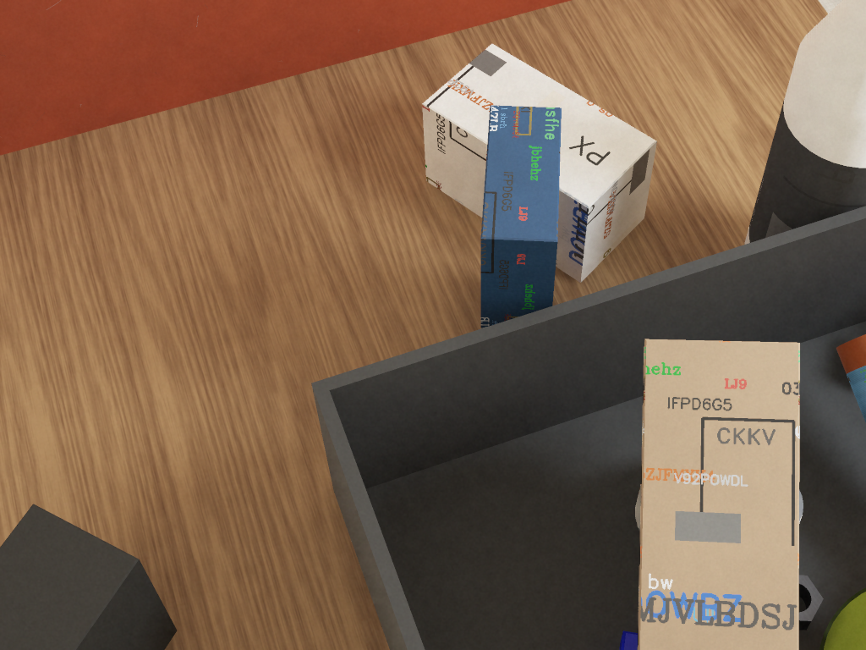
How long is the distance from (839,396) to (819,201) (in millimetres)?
130

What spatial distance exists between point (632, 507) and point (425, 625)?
0.14m

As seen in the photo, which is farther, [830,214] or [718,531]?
[830,214]

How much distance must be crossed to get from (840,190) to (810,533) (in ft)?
0.63

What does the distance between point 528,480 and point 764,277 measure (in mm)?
175

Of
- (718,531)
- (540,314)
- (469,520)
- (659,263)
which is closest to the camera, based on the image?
(718,531)

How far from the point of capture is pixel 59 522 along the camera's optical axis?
0.65m

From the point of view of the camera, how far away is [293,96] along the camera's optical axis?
0.93 m

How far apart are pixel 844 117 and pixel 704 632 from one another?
267mm

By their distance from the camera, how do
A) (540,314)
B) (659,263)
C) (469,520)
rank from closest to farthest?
(540,314), (469,520), (659,263)

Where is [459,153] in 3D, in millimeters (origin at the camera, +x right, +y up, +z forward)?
(17, 108, 832)

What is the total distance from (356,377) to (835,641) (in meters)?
0.28

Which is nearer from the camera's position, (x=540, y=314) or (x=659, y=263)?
(x=540, y=314)

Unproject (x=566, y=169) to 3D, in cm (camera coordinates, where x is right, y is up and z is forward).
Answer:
(8.0, 9.3, 78.8)

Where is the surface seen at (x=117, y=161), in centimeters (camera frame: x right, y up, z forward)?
(-21.7, 11.2, 90.4)

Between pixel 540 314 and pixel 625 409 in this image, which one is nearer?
pixel 540 314

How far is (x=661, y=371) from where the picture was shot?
0.61 meters

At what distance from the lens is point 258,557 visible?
739 mm

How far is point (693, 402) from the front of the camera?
607 mm

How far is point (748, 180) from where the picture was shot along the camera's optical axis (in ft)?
2.88

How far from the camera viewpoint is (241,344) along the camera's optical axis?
81.8 centimetres

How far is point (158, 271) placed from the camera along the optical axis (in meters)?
0.85

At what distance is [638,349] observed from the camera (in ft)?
2.42
